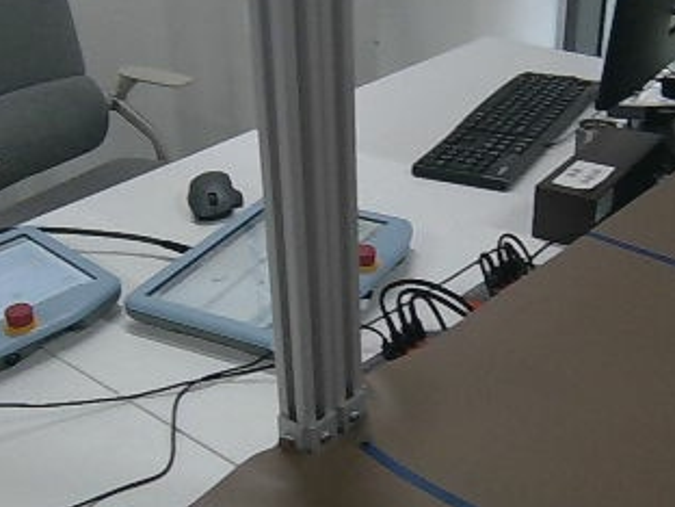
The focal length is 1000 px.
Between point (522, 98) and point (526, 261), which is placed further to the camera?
point (522, 98)

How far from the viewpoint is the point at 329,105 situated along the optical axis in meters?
0.64

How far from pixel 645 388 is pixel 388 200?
1.998 feet

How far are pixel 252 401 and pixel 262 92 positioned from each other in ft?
1.40

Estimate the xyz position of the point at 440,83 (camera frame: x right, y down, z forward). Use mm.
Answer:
(178, -292, 1743)

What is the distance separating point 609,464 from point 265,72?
1.187 feet

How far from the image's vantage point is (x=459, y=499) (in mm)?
679

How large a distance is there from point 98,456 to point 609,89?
2.380 ft

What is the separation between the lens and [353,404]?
74.6 centimetres

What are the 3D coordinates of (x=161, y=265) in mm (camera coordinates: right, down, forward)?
(-212, 15, 1221)

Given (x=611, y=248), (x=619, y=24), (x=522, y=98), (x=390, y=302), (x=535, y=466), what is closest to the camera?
(x=535, y=466)

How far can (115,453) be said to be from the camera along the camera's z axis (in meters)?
0.92

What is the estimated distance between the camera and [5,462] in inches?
35.83

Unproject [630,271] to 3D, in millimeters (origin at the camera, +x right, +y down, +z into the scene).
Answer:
(278, 17, 941)

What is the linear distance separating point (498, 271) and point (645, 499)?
0.42m

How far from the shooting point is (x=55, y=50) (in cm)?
230.8

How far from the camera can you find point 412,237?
48.92 inches

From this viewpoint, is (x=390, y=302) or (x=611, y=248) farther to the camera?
(x=390, y=302)

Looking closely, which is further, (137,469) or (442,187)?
(442,187)

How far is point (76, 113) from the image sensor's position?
7.633 ft

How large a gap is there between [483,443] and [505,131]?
0.85 meters

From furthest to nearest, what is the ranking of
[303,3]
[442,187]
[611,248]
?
[442,187], [611,248], [303,3]

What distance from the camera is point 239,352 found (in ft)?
3.45
